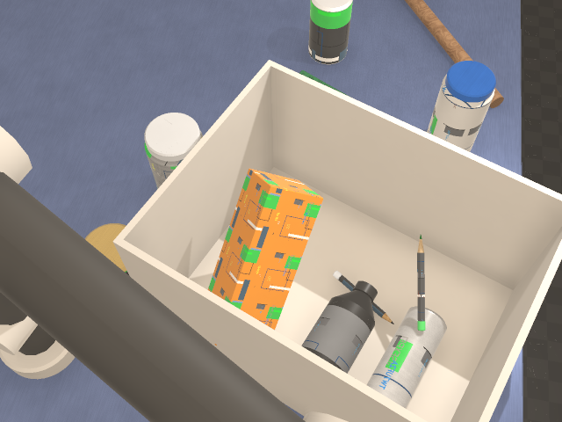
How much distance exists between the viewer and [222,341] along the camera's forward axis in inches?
28.40

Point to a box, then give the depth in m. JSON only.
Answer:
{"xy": [265, 244], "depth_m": 0.728}

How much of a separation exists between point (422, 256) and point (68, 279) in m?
0.495

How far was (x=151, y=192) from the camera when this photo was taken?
94.9 cm

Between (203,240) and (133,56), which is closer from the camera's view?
(203,240)

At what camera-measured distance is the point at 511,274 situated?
83.5cm

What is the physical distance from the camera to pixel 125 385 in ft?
1.202

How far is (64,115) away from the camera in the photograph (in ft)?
3.361

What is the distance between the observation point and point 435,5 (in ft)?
3.773

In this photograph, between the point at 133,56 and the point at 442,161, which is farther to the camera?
the point at 133,56

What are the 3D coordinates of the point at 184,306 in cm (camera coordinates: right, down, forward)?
(-10.5, 10.4, 69.5)

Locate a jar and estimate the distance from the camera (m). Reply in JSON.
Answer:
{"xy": [463, 103], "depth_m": 0.862}

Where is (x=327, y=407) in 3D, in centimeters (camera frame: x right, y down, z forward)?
(5.0, 21.2, 68.7)

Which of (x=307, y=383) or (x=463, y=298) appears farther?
(x=463, y=298)

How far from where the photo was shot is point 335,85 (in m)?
1.054

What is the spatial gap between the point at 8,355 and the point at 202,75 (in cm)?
53.6

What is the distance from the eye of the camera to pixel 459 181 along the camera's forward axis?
2.456ft

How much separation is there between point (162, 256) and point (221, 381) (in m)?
0.416

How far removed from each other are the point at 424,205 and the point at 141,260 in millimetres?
377
